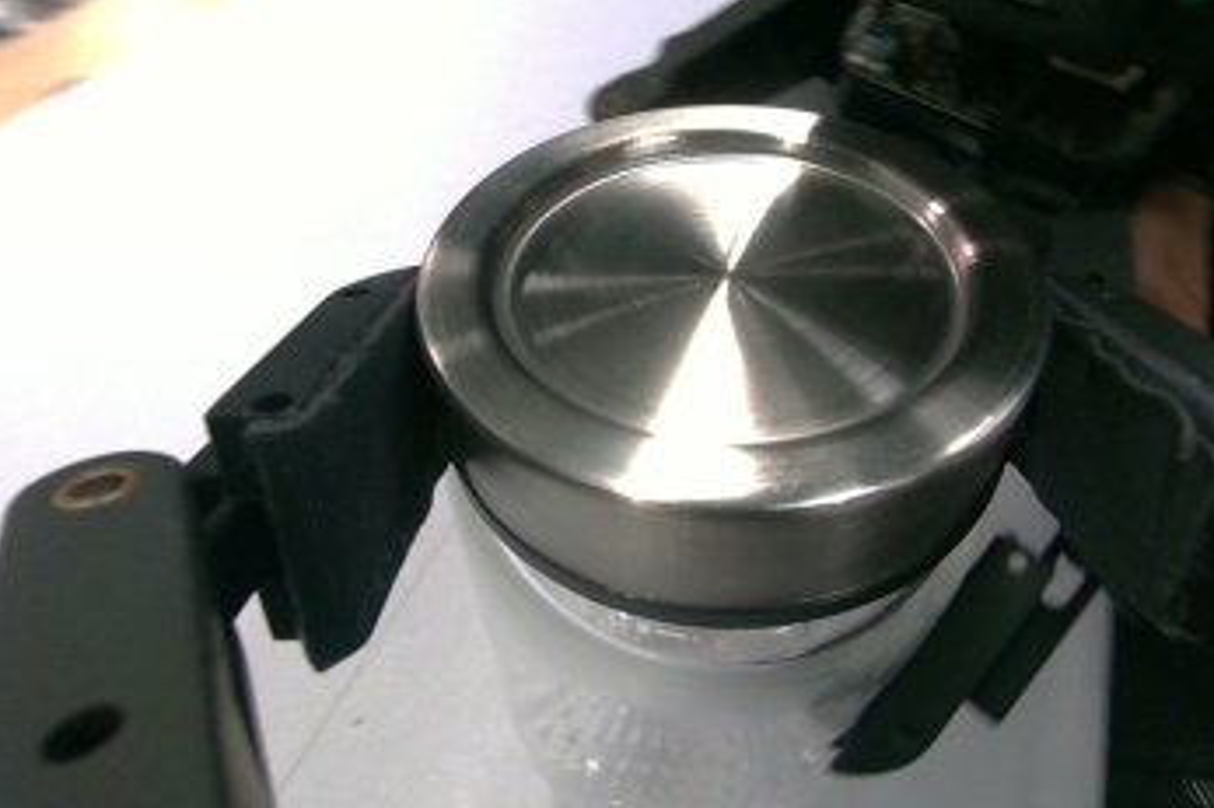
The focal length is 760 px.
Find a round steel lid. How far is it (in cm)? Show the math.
Location: (732, 295)
Edge pixels: (435, 363), (1040, 363)
Size in the image = 1040 - 435 = 605 px
Real size ≈ 6.9 cm
Depth = focal length · real size / size in the image = 760 · 6.9 / 605 = 8.7 cm
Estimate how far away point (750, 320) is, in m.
0.09
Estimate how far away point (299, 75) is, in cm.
39.6
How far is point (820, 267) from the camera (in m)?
0.10
